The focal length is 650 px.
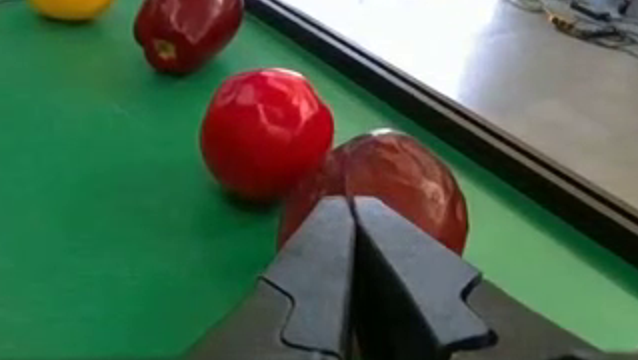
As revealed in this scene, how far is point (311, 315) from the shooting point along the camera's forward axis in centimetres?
6.7

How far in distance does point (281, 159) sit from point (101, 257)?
0.096 metres

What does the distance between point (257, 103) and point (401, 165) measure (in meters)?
0.091

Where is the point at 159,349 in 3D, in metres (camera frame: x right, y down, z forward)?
(-0.065, 0.067, 0.266)

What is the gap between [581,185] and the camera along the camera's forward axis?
36.9 centimetres

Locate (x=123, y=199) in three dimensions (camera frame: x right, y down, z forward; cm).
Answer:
(-10.3, 1.0, 33.9)

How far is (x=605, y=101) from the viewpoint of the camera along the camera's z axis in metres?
2.475

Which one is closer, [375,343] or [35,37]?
[375,343]

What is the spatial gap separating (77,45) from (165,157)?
0.173 metres

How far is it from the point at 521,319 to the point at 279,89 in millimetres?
264

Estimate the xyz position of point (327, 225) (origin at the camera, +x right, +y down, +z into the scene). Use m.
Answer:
(0.001, 0.006, 0.092)

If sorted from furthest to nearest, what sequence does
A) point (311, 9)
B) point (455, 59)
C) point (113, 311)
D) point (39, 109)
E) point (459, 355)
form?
1. point (311, 9)
2. point (455, 59)
3. point (39, 109)
4. point (113, 311)
5. point (459, 355)

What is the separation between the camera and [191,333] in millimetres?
275

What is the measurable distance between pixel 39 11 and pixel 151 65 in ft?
0.447

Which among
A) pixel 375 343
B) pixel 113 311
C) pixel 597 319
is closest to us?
pixel 375 343

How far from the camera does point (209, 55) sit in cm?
45.0

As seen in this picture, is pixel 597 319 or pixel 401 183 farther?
pixel 597 319

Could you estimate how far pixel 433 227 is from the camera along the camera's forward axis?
0.822ft

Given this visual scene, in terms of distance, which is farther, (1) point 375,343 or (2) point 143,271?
(2) point 143,271

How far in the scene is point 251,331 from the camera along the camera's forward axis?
0.210 ft

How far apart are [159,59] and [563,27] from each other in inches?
116.96

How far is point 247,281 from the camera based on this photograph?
0.302m

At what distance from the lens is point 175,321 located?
279 mm
